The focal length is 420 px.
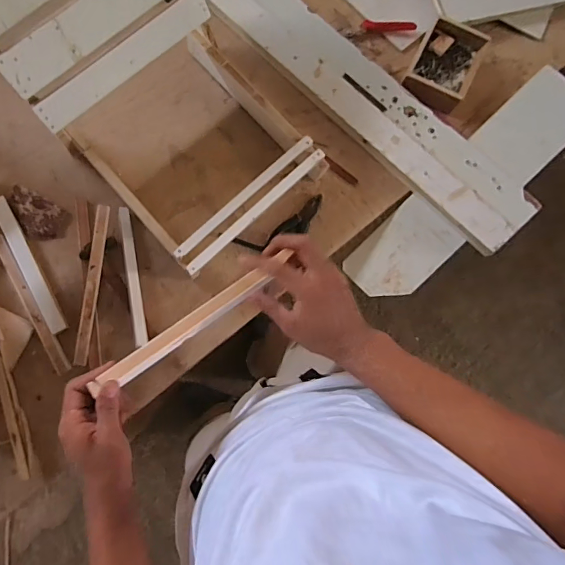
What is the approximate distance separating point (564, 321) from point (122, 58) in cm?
159.5

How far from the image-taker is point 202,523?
1.454ft

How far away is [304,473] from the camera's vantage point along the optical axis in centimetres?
38.6

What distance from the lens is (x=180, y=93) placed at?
28.22 inches

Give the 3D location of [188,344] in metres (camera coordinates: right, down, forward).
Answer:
(-0.153, 0.096, 0.658)

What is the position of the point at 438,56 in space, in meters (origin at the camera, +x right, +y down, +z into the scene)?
(0.276, -0.415, 0.787)

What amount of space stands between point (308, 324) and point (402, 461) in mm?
149

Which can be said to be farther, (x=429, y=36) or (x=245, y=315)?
(x=429, y=36)

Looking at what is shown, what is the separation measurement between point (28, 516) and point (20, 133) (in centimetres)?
118.1

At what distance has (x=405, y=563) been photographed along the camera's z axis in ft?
0.98

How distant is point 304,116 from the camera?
2.491 ft

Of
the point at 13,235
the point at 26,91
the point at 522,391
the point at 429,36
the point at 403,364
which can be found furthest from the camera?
the point at 522,391

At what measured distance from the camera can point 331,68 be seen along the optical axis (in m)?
0.74

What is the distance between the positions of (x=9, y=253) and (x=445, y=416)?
2.126 feet

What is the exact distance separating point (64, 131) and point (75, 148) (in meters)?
0.03

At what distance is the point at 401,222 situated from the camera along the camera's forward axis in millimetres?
766

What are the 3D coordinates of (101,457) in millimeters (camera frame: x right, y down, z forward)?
(-187, 177, 419)

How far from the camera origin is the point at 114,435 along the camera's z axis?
16.82 inches

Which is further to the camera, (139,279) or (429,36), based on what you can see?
(429,36)

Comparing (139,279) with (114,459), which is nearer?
(114,459)

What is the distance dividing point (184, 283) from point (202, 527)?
352 millimetres

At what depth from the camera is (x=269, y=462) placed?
0.41 metres

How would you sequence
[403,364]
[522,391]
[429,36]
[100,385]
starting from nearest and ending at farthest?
[100,385] < [403,364] < [429,36] < [522,391]
